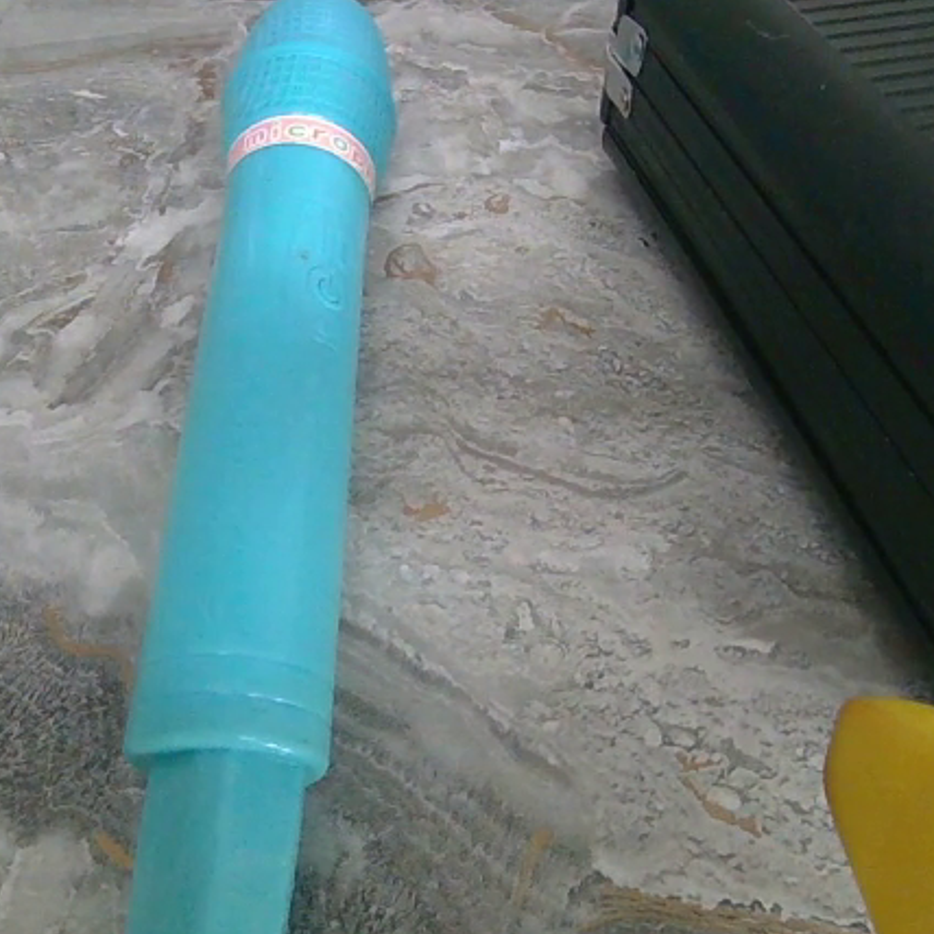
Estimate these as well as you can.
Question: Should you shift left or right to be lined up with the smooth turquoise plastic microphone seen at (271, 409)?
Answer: From what I can see, left.

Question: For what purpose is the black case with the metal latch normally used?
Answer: Storing and carrying items

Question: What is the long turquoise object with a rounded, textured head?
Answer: A plastic microphone

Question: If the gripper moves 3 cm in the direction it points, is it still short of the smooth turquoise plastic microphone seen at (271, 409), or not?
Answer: yep

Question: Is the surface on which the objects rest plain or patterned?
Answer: The surface is patterned, with a grey, marble-like appearance.

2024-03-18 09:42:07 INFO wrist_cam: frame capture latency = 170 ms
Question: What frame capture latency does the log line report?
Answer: 170 ms

